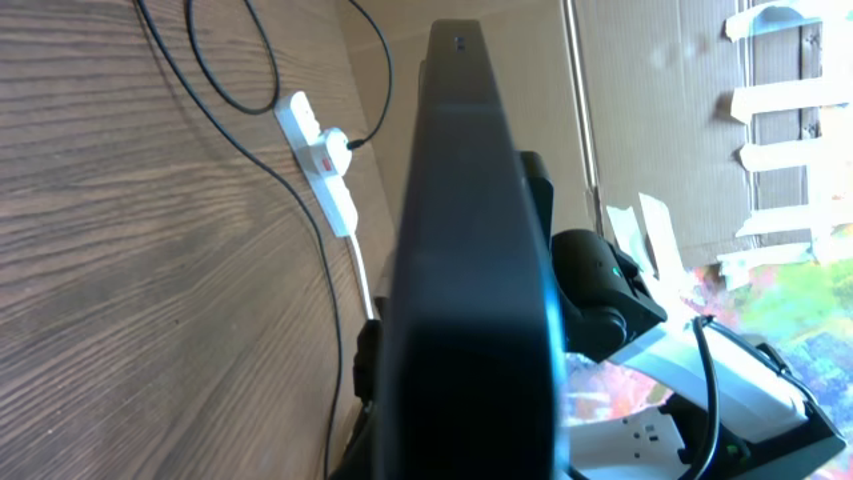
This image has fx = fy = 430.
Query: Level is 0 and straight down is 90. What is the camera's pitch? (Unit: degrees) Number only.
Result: 11
